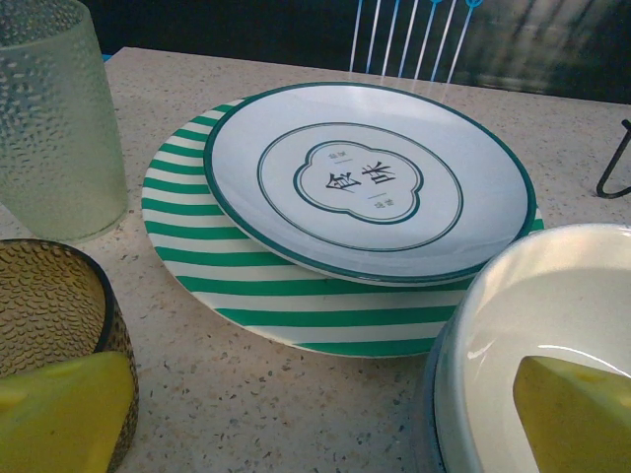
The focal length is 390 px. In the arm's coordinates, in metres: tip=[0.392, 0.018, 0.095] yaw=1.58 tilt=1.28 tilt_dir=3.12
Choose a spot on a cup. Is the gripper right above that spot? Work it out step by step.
Cup: pixel (48, 314)
Spot straight below the gripper: below the picture
Gap right in the picture ≈ -0.093 m
Gap up in the picture ≈ 0.032 m
Picture right, in the arm's axes = (cos(yaw), sin(yaw)) = (cos(1.58), sin(1.58)) = (-0.009, 1.000)
Picture up, in the arm's axes = (-sin(yaw), cos(yaw)) = (-1.000, -0.009)
Move = gap right · picture right + gap up · picture up = -0.093 · (-0.009, 1.000) + 0.032 · (-1.000, -0.009) = (-0.031, -0.093) m
Goal = tip + move = (0.392, 0.018) + (-0.031, -0.093) = (0.361, -0.075) m
Distance to move = √((-0.031)² + (-0.093)²) = 0.098 m
Lined up (within 0.02 m)? 0.098 ≥ 0.02, so no
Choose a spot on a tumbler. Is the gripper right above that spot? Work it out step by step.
Tumbler: pixel (59, 118)
Spot straight below the gripper: below the picture
Gap right in the picture ≈ -0.120 m
Gap up in the picture ≈ 0.116 m
Picture right, in the arm's axes = (cos(yaw), sin(yaw)) = (cos(1.58), sin(1.58)) = (-0.009, 1.000)
Picture up, in the arm's axes = (-sin(yaw), cos(yaw)) = (-1.000, -0.009)
Move = gap right · picture right + gap up · picture up = -0.120 · (-0.009, 1.000) + 0.116 · (-1.000, -0.009) = (-0.115, -0.121) m
Goal = tip + move = (0.392, 0.018) + (-0.115, -0.121) = (0.277, -0.103) m
Distance to move = √((-0.115)² + (-0.121)²) = 0.167 m
Lined up (within 0.02 m)? 0.167 ≥ 0.02, so no
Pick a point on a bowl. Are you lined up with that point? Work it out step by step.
Bowl: pixel (533, 325)
Spot straight below the gripper: below the picture
Gap right in the picture ≈ 0.084 m
Gap up in the picture ≈ 0.039 m
Picture right, in the arm's axes = (cos(yaw), sin(yaw)) = (cos(1.58), sin(1.58)) = (-0.009, 1.000)
Picture up, in the arm's axes = (-sin(yaw), cos(yaw)) = (-1.000, -0.009)
Move = gap right · picture right + gap up · picture up = 0.084 · (-0.009, 1.000) + 0.039 · (-1.000, -0.009) = (-0.040, 0.084) m
Goal = tip + move = (0.392, 0.018) + (-0.040, 0.084) = (0.352, 0.102) m
Distance to move = √((-0.040)² + 0.084²) = 0.093 m
Lined up (within 0.02 m)? 0.093 ≥ 0.02, so no
